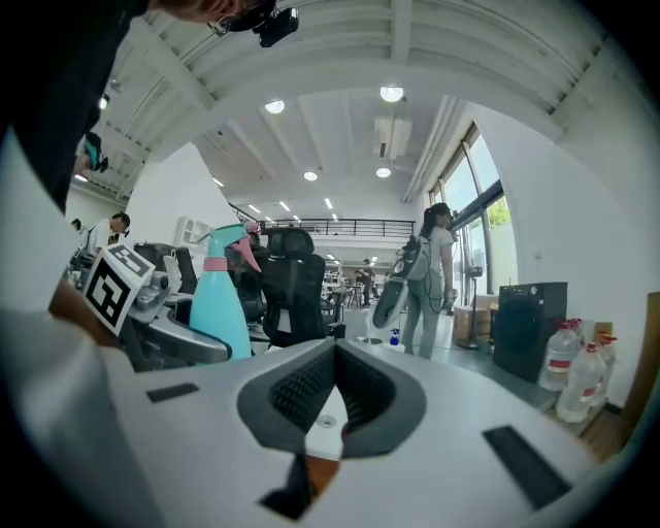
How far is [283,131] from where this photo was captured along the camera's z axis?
3.565 m

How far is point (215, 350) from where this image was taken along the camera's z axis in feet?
0.423

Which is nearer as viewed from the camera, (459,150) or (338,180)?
(459,150)

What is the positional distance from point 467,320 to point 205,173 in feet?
19.329

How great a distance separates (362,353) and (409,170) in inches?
256.70

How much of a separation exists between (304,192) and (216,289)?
21.513ft

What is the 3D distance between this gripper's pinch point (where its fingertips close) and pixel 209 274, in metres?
0.163

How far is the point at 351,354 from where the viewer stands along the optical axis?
86 millimetres

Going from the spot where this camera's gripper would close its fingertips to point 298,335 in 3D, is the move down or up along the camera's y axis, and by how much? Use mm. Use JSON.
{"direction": "down", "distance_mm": 435}

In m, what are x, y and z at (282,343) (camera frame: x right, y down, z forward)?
(-0.370, 0.561, 0.971)

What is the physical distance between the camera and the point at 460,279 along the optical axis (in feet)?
10.732

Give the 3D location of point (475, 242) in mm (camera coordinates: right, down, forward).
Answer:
(3159, -448, 2791)

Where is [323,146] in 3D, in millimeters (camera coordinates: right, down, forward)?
(-392, -3657, 4238)

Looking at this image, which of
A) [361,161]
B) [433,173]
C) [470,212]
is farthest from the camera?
[361,161]

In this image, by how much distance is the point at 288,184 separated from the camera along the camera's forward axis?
5650 millimetres

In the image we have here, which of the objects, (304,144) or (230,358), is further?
(304,144)

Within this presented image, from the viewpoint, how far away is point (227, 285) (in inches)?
6.77

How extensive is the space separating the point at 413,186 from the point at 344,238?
3.283 m

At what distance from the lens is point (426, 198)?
4911 millimetres

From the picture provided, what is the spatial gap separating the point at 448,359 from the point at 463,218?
10.821 feet

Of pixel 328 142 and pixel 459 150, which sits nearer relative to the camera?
pixel 459 150

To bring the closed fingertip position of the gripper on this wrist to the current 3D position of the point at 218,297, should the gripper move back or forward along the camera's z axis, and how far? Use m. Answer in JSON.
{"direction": "forward", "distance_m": 0.052}

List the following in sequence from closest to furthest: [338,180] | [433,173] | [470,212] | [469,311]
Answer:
[469,311] → [470,212] → [433,173] → [338,180]

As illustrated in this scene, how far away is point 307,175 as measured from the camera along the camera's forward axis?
5.344 metres

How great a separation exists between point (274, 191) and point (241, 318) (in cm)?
678.4

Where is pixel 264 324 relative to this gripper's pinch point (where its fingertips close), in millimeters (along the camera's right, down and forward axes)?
(-528, 411, 958)

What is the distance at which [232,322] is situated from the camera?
0.164 metres
